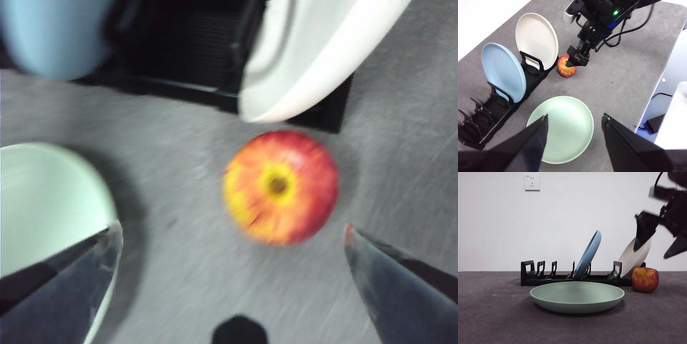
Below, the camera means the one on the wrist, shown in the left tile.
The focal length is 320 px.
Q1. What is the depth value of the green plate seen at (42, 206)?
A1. 10.9 in

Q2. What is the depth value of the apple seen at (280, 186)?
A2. 7.2 in

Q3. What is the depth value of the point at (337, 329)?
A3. 8.2 in

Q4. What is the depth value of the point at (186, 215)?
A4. 9.9 in

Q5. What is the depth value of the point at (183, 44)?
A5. 11.9 in

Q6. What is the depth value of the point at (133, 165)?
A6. 10.8 in

